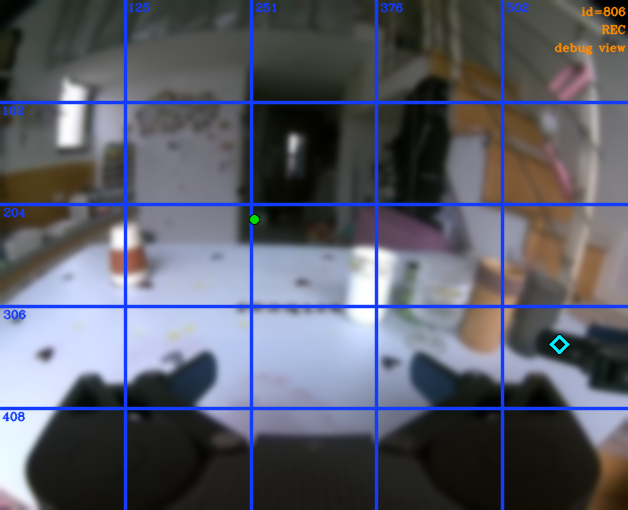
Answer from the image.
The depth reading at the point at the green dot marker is 161 in.
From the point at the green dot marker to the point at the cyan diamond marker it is 166 in.
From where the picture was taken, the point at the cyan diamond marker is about 5 in away.
